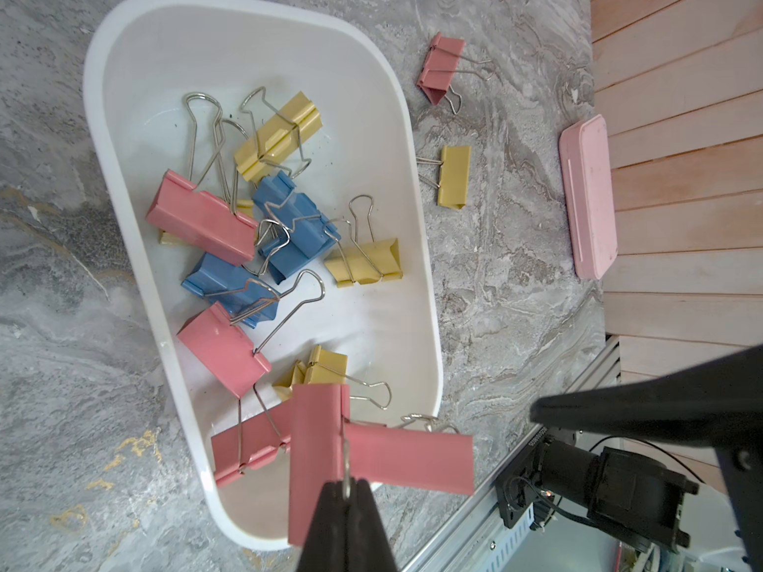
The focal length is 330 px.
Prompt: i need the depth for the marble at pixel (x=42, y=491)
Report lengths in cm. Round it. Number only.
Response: 16

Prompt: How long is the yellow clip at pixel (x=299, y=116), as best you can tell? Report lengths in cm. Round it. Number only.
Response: 5

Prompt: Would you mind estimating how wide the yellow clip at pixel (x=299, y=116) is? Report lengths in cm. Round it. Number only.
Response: 2

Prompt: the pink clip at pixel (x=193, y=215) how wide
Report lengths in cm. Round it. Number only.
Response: 3

